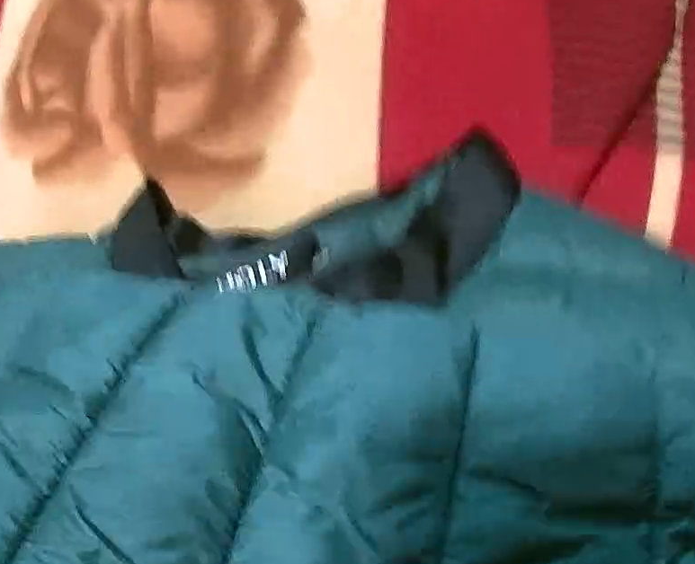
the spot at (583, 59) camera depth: 0.211 m
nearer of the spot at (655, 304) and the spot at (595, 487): the spot at (595, 487)
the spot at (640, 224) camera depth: 0.210 m
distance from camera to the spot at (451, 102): 0.227 m
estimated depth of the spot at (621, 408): 0.127 m
